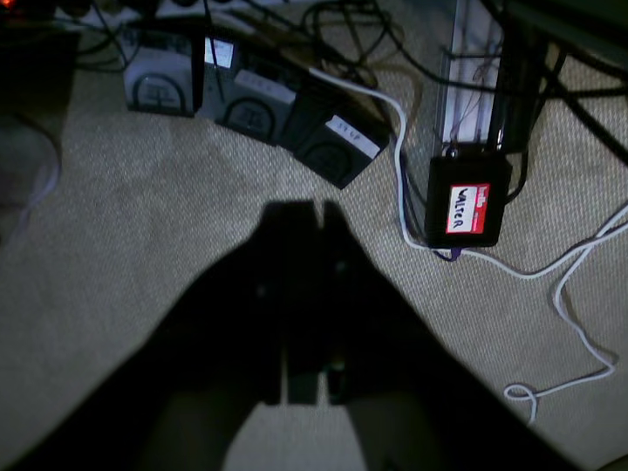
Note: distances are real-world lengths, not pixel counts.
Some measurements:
Question: Point column 322, row 166 to point column 579, row 136, how far? A rough figure will do.
Answer: 0.32m.

Question: If I'm looking through this camera, how far away is point column 409, row 262? A rough figure will do.
Answer: 0.70m.

Question: What depth does the camera see point column 79, row 90 at? A rough figure will do.
Answer: 0.58m.

Question: What's the camera depth reading for point column 27, row 324? A rough figure will do.
Answer: 0.78m.

Question: Need depth of point column 322, row 166 from the camera. A rough figure will do.
Answer: 0.55m.

Question: Between point column 27, row 324 and point column 20, row 219, how far is it? A rough figure will do.
Answer: 0.21m.

Question: If I'm looking through this camera, how far away is point column 20, row 219? A rough figure will do.
Answer: 0.68m.

Question: If I'm looking through this camera, how far away is point column 138, row 316? A rough figure will do.
Answer: 0.75m.

